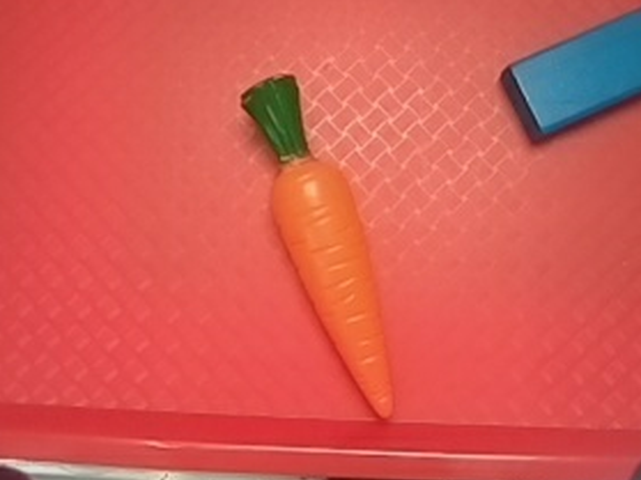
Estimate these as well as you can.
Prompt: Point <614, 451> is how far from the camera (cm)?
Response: Depth: 26.7 centimeters.

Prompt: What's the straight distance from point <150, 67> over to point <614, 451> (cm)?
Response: 22.4 centimeters or so.

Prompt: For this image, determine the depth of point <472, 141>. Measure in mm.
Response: 291 millimeters, roughly.

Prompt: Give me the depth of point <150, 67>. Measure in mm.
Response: That's 294 millimeters.

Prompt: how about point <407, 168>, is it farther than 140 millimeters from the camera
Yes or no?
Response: Yes.

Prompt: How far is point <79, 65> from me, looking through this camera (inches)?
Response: 11.6 inches or so.

